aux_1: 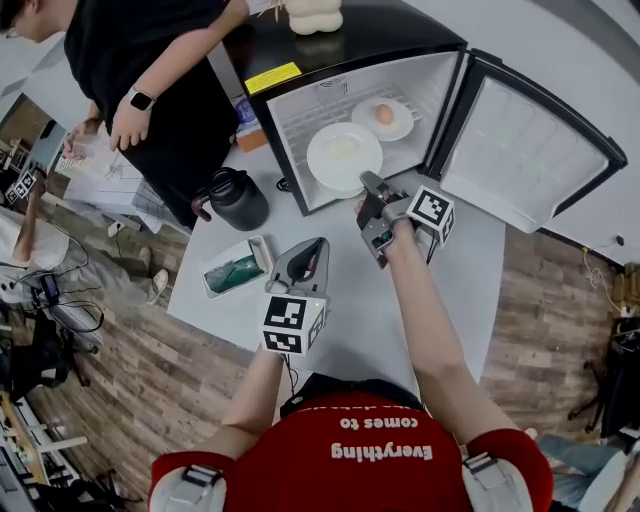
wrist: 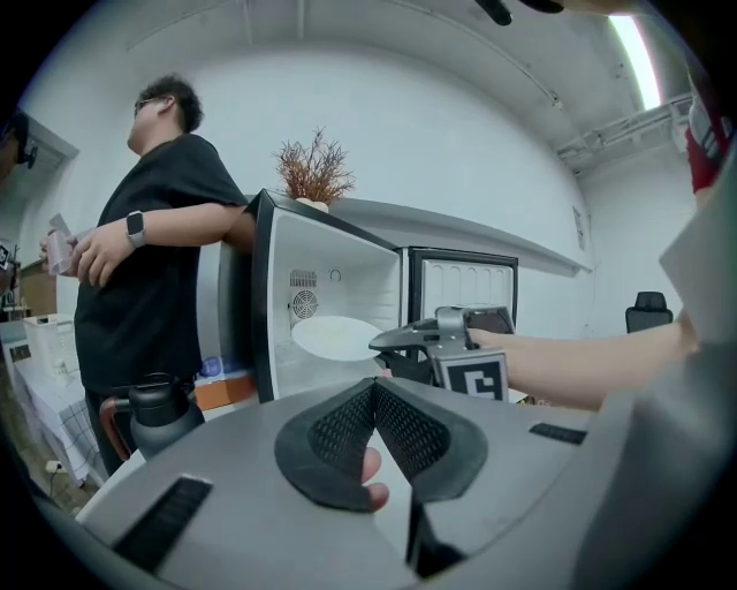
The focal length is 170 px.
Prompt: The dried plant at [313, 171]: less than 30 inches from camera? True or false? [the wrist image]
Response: true

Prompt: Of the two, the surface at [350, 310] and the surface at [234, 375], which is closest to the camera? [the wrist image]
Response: That's the surface at [234, 375].

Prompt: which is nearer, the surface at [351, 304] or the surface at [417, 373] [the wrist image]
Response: The surface at [417, 373] is closer.

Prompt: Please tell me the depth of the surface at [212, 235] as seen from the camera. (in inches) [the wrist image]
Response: Looks like 13.2 inches.

